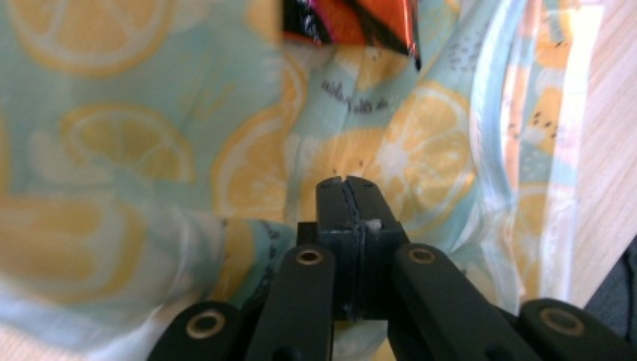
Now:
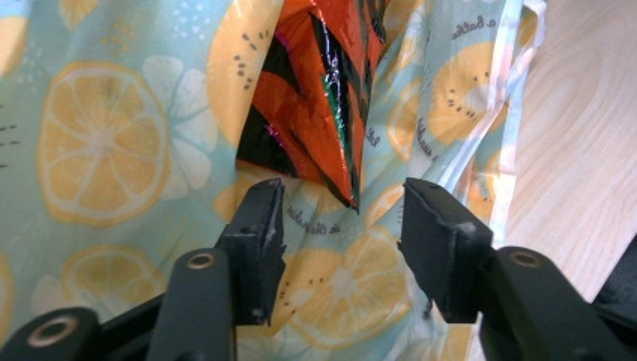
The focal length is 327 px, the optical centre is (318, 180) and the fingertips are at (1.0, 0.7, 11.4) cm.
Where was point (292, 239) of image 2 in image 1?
[333, 119]
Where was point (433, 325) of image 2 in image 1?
[509, 193]
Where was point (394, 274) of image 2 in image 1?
[453, 135]
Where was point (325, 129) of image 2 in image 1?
out of view
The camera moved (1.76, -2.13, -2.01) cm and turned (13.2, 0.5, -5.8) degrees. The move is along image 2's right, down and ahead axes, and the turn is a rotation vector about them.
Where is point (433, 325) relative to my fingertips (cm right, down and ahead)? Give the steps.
In image 1: (509, 193)
Lens distortion: small
Corrected for the turn = (509, 193) rotated by (-13.2, -0.5, 5.8) degrees = (507, 290)
Disparity in x = 507 - 433 = 74 px
Pixels from centre = 507 - 318 = 189 px
Depth = (focal length * move right - pixels from centre * move ahead) / disparity = (327 * 1.76 - 189 * (-2.01)) / 74 = (575.52 - (-379.89)) / 74 = 955.41 / 74 = 12.9 cm
Right of the camera = (x - centre x) * depth / focal length = (433 - 318) * 12.9 / 327 = 4.5 cm
Down from the camera = (y - centre y) * depth / focal length = (325 - 180) * 12.9 / 327 = 5.7 cm
From the fingertips = (right, down, depth) - fingertips = (4.5, 5.7, 12.9) - (1.0, 0.7, 11.4) = (3.5, 5.0, 1.5) cm
Between the fingers? no
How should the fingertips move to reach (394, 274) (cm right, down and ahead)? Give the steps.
In image 1: (453, 135)
Lens distortion: small
Corrected for the turn = (453, 135) rotated by (-13.2, -0.5, 5.8) degrees = (450, 224)
Disparity in x = 450 - 394 = 56 px
Pixels from centre = 450 - 318 = 132 px
Depth = (focal length * move right - pixels from centre * move ahead) / disparity = (327 * 1.76 - 132 * (-2.01)) / 56 = (575.52 - (-265.32)) / 56 = 840.84 / 56 = 15.0 cm
Right of the camera = (x - centre x) * depth / focal length = (394 - 318) * 15.0 / 327 = 3.5 cm
Down from the camera = (y - centre y) * depth / focal length = (274 - 180) * 15.0 / 327 = 4.3 cm
From the fingertips = (right, down, depth) - fingertips = (3.5, 4.3, 15.0) - (1.0, 0.7, 11.4) = (2.5, 3.6, 3.6) cm
Between the fingers? no
